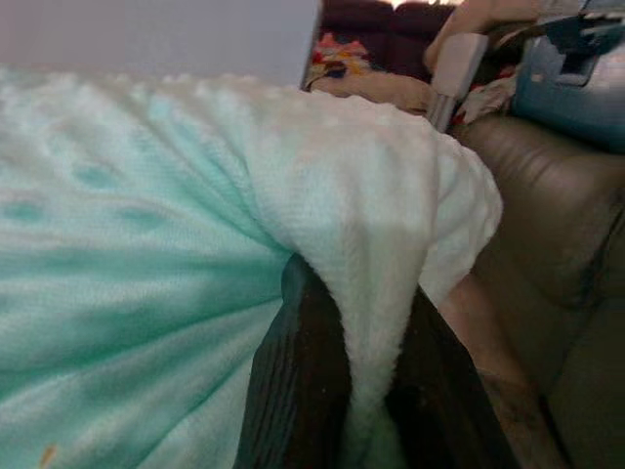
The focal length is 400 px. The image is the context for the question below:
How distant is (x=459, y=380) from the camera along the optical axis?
6.2 cm

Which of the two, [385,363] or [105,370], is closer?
[385,363]

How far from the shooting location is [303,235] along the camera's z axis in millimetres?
76

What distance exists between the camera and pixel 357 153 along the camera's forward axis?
88 mm

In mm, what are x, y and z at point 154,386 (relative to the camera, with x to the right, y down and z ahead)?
(-34, 33, 85)

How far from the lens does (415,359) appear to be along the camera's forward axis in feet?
0.21

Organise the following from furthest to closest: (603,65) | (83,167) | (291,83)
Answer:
(603,65) > (291,83) > (83,167)

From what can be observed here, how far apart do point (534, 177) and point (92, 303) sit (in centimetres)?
80.6

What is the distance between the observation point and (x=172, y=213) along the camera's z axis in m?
0.10

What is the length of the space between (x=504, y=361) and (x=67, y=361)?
3.006ft

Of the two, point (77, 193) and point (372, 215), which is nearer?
point (372, 215)

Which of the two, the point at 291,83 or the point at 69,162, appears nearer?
the point at 69,162

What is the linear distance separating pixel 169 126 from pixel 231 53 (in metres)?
0.36

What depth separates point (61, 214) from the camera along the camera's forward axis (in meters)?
0.10

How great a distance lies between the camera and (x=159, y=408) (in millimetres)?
84

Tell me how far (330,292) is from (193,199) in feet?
0.17

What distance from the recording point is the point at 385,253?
0.229 feet

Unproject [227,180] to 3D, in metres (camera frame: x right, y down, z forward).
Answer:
(-0.023, -0.014, 0.104)

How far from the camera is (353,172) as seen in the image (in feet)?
0.27

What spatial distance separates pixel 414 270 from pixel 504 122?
1072mm

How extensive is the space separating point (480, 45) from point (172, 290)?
130.5 centimetres

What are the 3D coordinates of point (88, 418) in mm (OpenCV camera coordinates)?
(-45, 37, 79)

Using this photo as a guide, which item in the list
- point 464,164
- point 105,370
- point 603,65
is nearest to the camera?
point 105,370
